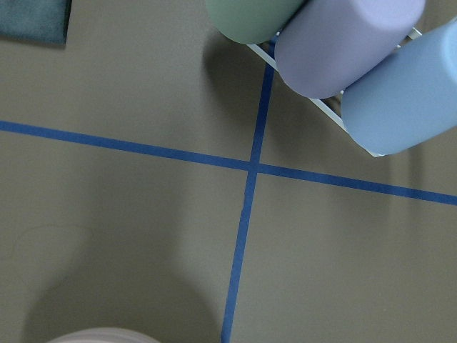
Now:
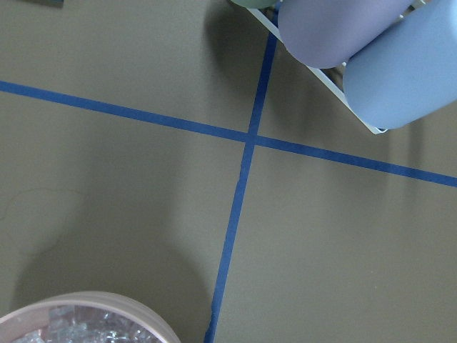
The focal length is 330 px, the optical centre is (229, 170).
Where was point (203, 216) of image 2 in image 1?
[209, 245]
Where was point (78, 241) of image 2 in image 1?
[85, 276]
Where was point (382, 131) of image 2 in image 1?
[381, 154]
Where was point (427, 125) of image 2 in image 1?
[425, 147]
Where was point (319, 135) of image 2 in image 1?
[320, 160]
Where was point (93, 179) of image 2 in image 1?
[99, 214]
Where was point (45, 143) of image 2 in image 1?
[51, 181]
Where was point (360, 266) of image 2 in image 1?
[369, 289]
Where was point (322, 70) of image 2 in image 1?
[320, 99]
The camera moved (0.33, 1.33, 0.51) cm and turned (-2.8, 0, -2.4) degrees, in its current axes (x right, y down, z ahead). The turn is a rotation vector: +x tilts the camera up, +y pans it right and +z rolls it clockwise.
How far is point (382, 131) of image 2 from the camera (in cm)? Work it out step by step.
In image 1: (381, 154)
Lens distortion: small
Corrected for the turn = (381, 154) rotated by (2.8, 0, 2.4) degrees = (382, 144)
Parallax in y = 144 - 131 = 13 px
Pixels from centre = 144 - 170 = -26 px
Depth = (focal length · move down - pixels from centre · move ahead) / parallax = (330 · 1.33 - (-26) · 0.51) / 13 = (438.9 - (-13.26)) / 13 = 452.16 / 13 = 34.8 cm
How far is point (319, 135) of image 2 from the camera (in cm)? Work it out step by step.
In image 1: (320, 160)
Lens distortion: small
Corrected for the turn = (320, 160) rotated by (2.8, 0, 2.4) degrees = (321, 148)
Parallax in y = 148 - 135 = 13 px
Pixels from centre = 148 - 170 = -22 px
Depth = (focal length · move down - pixels from centre · move ahead) / parallax = (330 · 1.33 - (-22) · 0.51) / 13 = (438.9 - (-11.22)) / 13 = 450.12 / 13 = 34.6 cm
